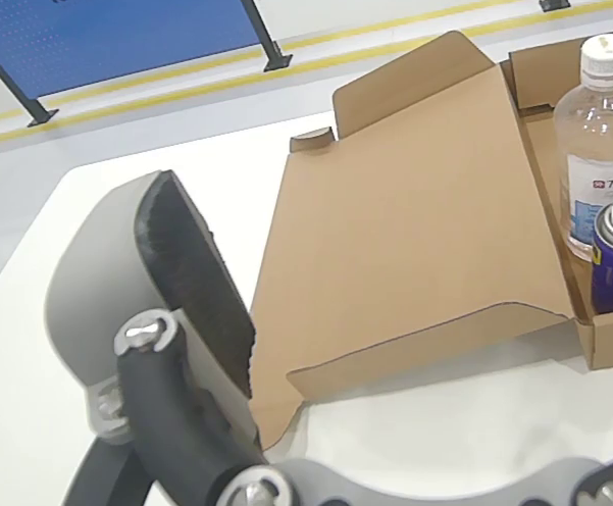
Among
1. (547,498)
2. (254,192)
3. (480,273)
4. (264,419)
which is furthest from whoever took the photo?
(254,192)

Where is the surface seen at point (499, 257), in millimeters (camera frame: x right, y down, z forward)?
(135, 6, 333)

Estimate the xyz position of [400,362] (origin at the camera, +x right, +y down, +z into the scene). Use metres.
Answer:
(0.060, 0.071, 0.324)

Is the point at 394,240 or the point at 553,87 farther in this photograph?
the point at 553,87

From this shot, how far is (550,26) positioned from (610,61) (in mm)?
2091

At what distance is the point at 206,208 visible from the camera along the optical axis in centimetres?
59.1

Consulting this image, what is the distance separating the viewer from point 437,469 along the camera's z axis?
0.328m

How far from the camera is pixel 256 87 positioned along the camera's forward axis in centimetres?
241.7

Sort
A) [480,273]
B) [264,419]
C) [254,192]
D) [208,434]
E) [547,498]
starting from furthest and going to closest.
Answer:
[254,192] > [264,419] > [480,273] > [208,434] > [547,498]

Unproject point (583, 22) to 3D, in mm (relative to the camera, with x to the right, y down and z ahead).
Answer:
(1188, -998, 1815)

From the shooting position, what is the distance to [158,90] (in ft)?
8.978

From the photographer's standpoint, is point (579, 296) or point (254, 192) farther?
point (254, 192)

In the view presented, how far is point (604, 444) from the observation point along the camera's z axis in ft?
0.952

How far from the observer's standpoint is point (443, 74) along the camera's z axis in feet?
1.604

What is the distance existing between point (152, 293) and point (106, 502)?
0.034 meters

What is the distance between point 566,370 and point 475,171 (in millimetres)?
173

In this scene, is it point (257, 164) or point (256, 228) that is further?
point (257, 164)

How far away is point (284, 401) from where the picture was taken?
1.302 ft

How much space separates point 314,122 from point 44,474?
42.9 cm

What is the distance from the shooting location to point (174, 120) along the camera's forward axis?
2466mm

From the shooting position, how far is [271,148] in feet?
2.042

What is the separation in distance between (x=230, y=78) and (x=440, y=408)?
8.146 feet

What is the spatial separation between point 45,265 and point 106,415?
599 mm
